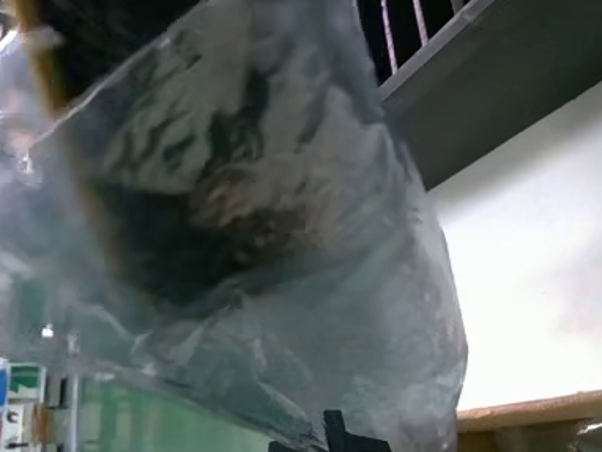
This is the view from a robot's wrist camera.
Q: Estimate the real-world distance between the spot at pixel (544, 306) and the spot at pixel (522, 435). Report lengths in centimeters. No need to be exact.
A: Roughly 10 cm in a straight line.
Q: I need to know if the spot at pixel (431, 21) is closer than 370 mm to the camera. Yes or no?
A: No
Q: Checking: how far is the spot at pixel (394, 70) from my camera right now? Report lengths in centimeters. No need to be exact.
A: Roughly 50 cm.
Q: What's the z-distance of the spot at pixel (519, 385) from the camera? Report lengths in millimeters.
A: Somewhere near 504 mm.
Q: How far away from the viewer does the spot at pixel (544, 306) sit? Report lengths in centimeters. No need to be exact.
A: Around 49 cm.
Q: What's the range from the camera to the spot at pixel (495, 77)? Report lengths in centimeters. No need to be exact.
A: 45 cm.
